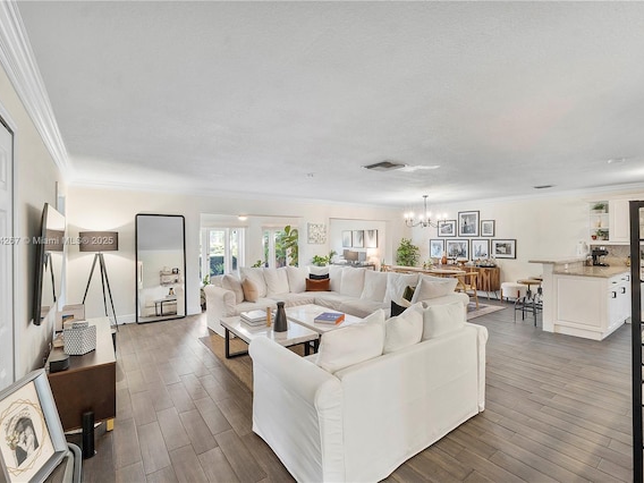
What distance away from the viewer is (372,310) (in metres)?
4.80

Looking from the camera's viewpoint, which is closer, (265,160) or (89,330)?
(89,330)

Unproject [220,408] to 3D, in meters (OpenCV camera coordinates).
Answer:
(-0.87, 1.44, 2.85)

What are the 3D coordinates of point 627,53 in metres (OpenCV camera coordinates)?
(1.62, -1.00, 1.70)

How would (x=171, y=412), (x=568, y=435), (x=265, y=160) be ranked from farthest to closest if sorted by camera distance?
(x=265, y=160)
(x=171, y=412)
(x=568, y=435)

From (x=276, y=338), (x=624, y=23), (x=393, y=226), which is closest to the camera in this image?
(x=624, y=23)

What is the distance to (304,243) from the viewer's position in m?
7.91

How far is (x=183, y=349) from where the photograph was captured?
440 centimetres

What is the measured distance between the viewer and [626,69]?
187cm

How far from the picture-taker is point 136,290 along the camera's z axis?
18.9 feet

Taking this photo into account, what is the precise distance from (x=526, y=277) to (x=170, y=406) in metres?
7.50

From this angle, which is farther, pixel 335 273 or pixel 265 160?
pixel 335 273

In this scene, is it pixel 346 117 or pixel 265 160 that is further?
pixel 265 160

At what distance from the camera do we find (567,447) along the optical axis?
2237 millimetres

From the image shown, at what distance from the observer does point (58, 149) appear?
11.6 ft

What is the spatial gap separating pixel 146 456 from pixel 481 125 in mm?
3591

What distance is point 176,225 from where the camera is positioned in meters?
6.13

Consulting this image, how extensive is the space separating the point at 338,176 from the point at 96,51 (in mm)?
3570

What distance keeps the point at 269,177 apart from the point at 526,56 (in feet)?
12.8

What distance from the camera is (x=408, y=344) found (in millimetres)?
2277

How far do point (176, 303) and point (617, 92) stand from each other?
648cm

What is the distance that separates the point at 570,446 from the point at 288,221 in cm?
636

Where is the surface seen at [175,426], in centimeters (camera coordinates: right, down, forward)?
(-114, 145, 260)
